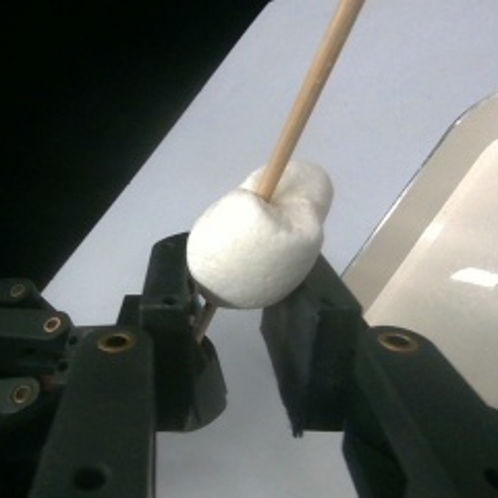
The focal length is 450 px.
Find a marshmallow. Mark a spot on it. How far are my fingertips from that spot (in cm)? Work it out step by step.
Where the fingertips would meet: at (221, 275), depth ≈ 11.2 cm
Marshmallow: at (256, 239), depth ≈ 7.9 cm
Forward = object depth - fingertip depth = 7.9 - 11.2 = -3.3 cm
Right of the fingertips ≈ 0.3 cm
Down from the fingertips ≈ -0.8 cm
Straight-line distance = √(forward² + right² + down²) = √((-3.3)² + 0.3² + (-0.8)²) = 3.4 cm
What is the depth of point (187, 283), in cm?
8.5
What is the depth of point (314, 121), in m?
0.306
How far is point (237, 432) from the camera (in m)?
0.208
